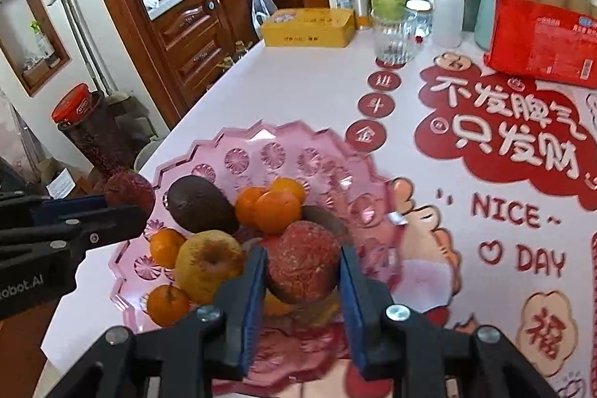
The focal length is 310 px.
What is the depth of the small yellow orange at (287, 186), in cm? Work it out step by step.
Physical size ≈ 3.6 cm
Edge pixels: (274, 180), (305, 195)
Size in pixels = √((305 − 274)² + (195 − 180)²) = 34 px
Depth = focal length × physical size / size in pixels = 310 × 3.6 / 34 = 32.8 cm
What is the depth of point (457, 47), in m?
0.533
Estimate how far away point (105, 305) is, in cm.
29.8
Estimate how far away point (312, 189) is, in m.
0.331
